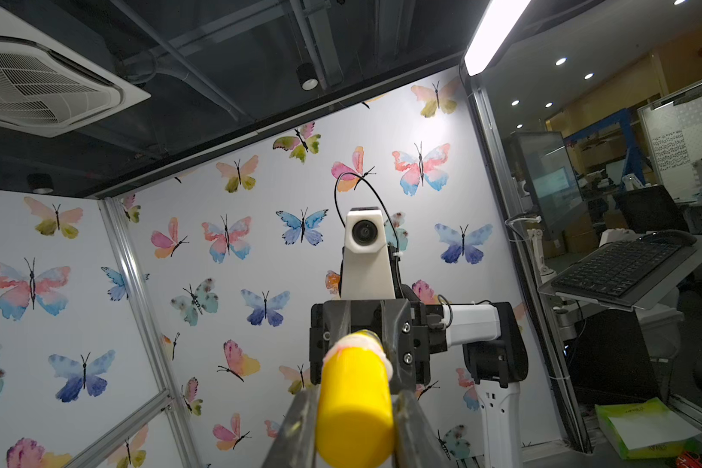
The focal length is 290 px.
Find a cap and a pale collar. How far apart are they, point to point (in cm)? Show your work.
Cap: at (354, 417), depth ≈ 7.8 cm
Pale collar: at (354, 344), depth ≈ 10.3 cm
Gap in the image plane ≈ 1.0 cm
Depth gap = 10.3 − 7.8 = 2.5 cm
Straight-line distance = √(gap in the image plane² + depth gap²) = √(1.0² + 2.5²) = 2.7 cm
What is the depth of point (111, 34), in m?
2.10
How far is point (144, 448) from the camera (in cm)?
73.1
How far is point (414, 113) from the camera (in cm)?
74.5
